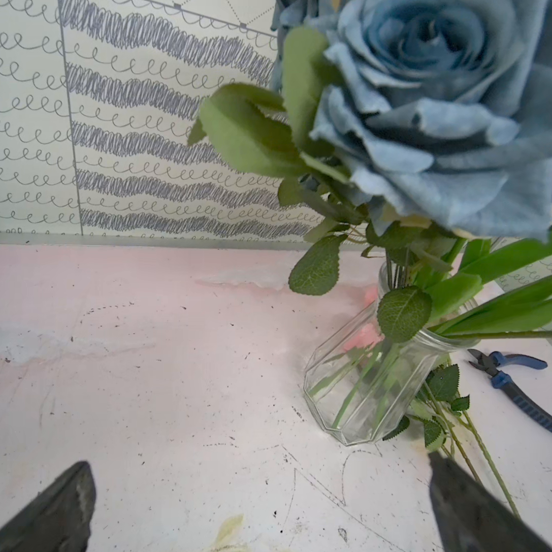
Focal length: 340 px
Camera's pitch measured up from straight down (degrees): 49
